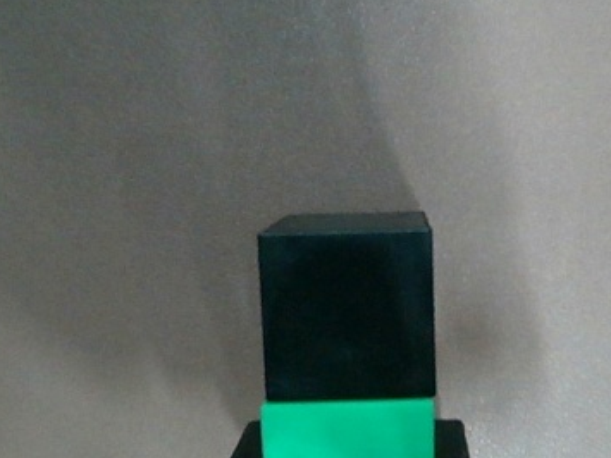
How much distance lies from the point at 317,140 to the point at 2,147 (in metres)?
0.081

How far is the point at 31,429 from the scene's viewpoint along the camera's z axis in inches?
7.20

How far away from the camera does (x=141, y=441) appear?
18.0 centimetres

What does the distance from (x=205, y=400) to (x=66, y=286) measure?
0.046m

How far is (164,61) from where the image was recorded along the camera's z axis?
0.579ft

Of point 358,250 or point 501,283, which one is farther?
point 501,283

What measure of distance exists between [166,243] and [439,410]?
0.083m

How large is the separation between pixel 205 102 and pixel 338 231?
0.201 feet

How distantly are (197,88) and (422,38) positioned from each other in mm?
59

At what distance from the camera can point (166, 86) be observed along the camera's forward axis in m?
0.176

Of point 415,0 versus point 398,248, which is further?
point 415,0

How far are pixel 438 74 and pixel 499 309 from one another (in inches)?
2.48

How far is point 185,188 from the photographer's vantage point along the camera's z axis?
6.95 inches

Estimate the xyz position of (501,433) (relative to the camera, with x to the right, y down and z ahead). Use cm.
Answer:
(5.1, 5.4, 17.1)

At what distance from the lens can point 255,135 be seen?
0.571 feet

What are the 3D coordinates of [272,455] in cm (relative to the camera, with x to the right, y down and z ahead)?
(-0.6, 4.5, 13.5)

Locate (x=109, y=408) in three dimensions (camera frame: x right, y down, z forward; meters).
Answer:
(-0.050, 0.046, 0.181)

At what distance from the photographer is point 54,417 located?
7.17 inches

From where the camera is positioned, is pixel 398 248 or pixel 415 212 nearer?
pixel 398 248

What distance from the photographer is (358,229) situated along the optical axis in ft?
0.443

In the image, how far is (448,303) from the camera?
0.560ft
